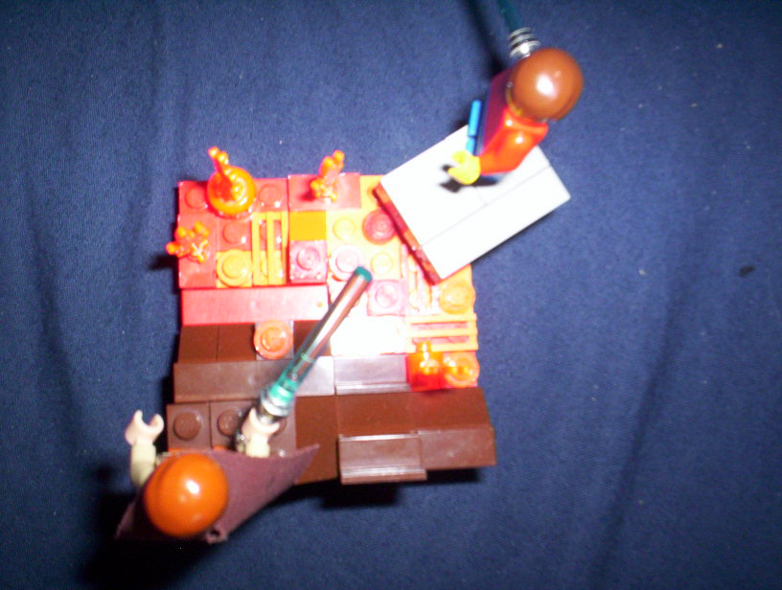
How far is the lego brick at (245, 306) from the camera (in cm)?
19.3
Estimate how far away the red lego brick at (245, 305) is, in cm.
19.3
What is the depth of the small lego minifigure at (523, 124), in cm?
16.2
